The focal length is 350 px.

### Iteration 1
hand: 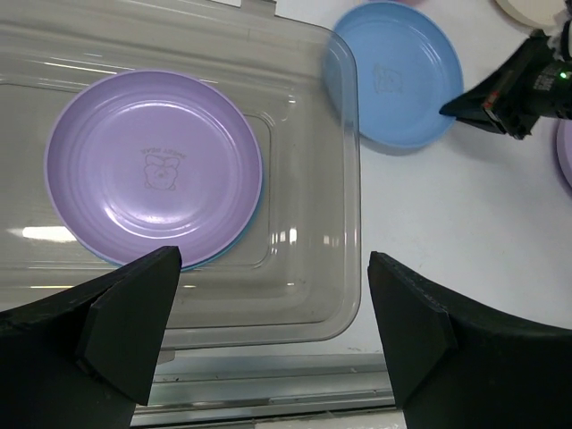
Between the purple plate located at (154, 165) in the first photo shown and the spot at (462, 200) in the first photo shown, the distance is forty-one centimetres.
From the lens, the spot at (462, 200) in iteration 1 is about forty-nine centimetres away.

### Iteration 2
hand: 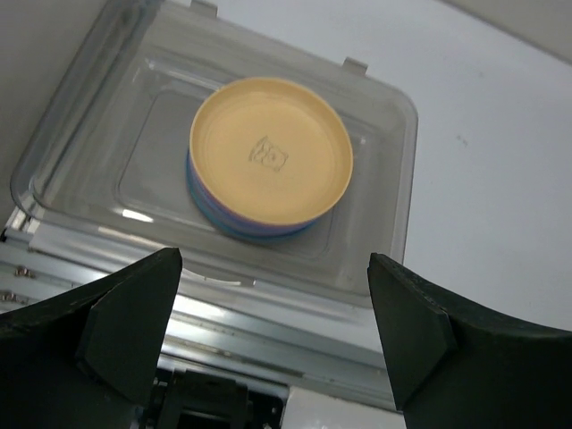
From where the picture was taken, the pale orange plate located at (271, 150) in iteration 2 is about forty-four centimetres away.
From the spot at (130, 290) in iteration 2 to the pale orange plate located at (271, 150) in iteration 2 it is thirty-five centimetres.
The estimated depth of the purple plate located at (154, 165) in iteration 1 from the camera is thirty-four centimetres.
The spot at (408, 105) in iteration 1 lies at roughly forty-eight centimetres from the camera.
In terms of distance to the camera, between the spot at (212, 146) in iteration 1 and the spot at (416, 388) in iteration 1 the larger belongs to the spot at (212, 146) in iteration 1.
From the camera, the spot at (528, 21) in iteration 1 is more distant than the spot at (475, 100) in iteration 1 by fourteen centimetres.
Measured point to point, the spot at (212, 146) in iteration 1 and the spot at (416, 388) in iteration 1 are thirty-two centimetres apart.
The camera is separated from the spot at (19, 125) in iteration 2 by forty centimetres.
